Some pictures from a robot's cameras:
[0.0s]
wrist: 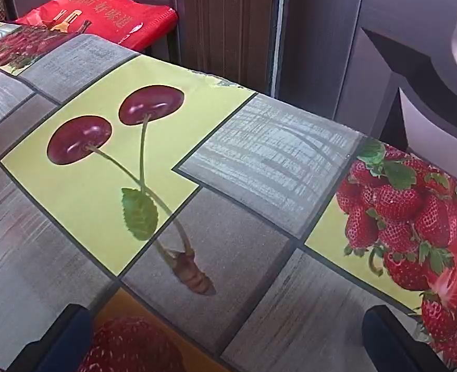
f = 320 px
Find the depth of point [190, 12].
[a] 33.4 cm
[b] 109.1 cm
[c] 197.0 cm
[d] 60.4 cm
[a] 33.4 cm
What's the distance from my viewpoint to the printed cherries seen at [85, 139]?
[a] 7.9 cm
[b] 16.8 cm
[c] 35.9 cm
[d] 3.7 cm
[b] 16.8 cm
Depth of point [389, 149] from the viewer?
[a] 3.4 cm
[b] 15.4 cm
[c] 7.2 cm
[b] 15.4 cm
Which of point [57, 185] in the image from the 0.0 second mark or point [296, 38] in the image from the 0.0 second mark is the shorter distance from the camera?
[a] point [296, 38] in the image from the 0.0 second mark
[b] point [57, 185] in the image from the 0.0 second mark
[b] point [57, 185] in the image from the 0.0 second mark
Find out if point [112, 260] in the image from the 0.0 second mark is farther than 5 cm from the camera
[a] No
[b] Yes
[b] Yes
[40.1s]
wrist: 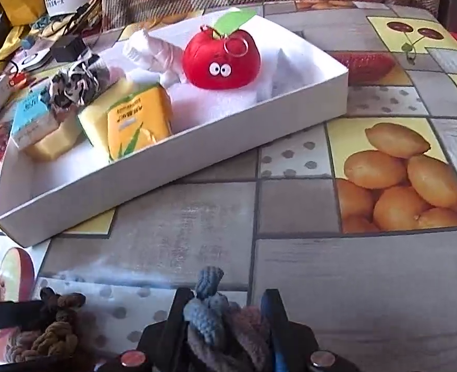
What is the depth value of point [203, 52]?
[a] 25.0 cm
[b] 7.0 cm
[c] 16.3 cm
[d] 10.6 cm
[a] 25.0 cm
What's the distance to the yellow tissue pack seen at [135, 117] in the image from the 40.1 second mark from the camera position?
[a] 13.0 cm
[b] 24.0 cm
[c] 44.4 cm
[b] 24.0 cm
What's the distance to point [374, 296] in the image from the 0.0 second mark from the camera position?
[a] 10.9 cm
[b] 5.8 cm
[a] 10.9 cm
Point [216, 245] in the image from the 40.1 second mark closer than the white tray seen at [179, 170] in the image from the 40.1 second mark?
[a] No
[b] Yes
[b] Yes
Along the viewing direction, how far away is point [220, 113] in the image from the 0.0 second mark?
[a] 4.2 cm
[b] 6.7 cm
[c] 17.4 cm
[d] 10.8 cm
[c] 17.4 cm
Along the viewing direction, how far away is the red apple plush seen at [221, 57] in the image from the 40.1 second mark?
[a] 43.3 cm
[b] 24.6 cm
[b] 24.6 cm
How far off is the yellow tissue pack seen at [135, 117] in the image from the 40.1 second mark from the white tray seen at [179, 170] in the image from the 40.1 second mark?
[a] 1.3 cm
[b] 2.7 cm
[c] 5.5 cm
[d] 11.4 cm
[c] 5.5 cm
